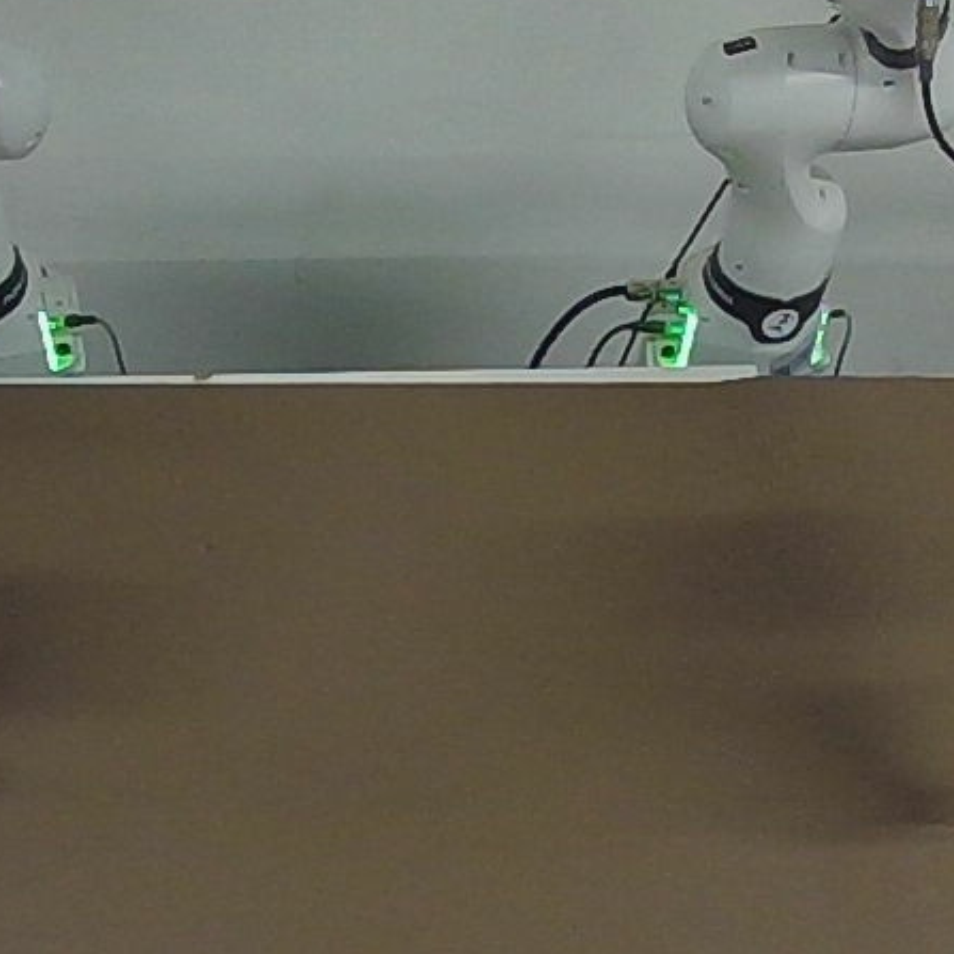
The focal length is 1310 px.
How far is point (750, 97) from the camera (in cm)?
111.2
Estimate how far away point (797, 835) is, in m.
0.975
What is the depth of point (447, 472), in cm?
118.0
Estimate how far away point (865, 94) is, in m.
1.117
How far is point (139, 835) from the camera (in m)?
0.964
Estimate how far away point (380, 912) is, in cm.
93.5
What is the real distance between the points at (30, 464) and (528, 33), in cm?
90.1
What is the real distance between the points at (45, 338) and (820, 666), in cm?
82.7
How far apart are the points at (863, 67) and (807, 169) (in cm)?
9.6
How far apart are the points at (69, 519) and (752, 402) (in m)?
0.641
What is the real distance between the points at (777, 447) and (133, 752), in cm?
64.3
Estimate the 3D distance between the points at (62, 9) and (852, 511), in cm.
111.8
